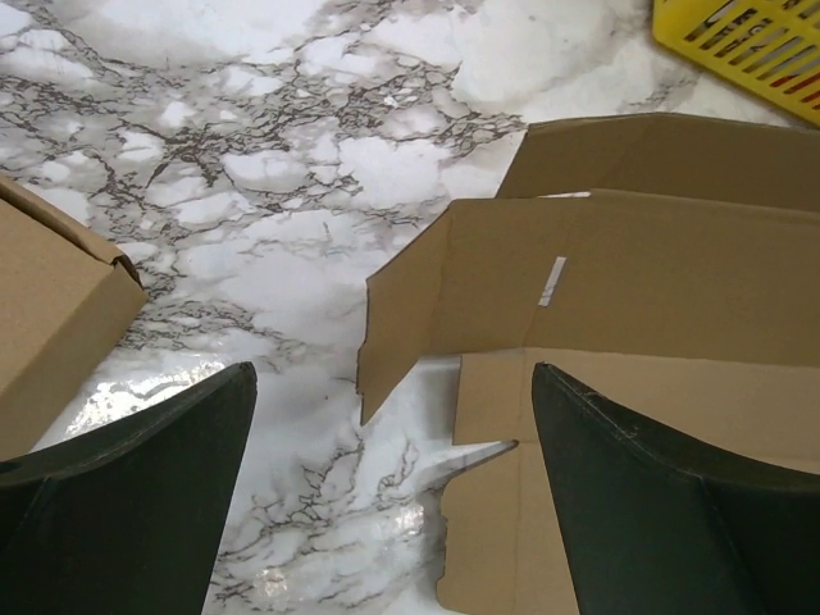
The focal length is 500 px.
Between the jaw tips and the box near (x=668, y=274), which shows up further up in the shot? the box near (x=668, y=274)
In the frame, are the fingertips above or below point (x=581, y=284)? below
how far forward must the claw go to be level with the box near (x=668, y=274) 7.3 centimeters
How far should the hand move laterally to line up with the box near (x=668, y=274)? right 11.9 centimeters
